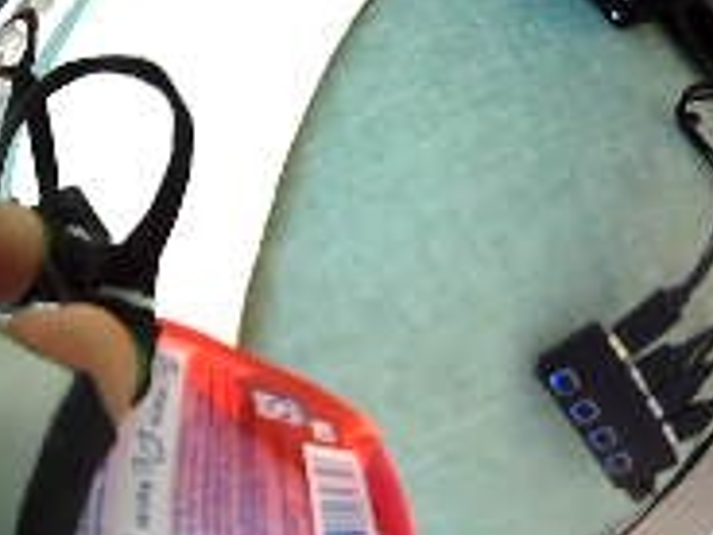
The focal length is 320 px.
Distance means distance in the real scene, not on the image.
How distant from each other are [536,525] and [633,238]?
7.45 inches

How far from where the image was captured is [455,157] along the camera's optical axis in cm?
13.5

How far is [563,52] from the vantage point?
122 mm

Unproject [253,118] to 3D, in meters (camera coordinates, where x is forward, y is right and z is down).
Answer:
(0.143, -0.052, -0.074)

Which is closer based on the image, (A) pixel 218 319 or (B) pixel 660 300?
(B) pixel 660 300

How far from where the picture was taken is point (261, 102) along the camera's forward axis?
0.467ft

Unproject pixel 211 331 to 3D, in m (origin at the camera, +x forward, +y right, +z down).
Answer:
(0.147, -0.073, 0.030)

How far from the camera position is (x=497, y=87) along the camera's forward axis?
0.427ft

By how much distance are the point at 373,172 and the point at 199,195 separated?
87 millimetres

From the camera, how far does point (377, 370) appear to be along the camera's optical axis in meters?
0.144

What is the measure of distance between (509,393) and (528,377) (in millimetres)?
13

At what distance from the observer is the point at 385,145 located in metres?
0.140

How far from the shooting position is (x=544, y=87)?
4.96 inches

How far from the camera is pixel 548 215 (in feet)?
0.426

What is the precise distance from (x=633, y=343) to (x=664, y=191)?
94mm

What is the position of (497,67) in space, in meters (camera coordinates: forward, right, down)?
(0.129, 0.066, -0.103)

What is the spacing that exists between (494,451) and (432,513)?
5.6 centimetres

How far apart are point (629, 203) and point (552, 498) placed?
182mm

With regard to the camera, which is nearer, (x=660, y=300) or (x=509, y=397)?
(x=660, y=300)

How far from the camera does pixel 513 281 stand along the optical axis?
0.439ft

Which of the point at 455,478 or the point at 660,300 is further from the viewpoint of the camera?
the point at 455,478
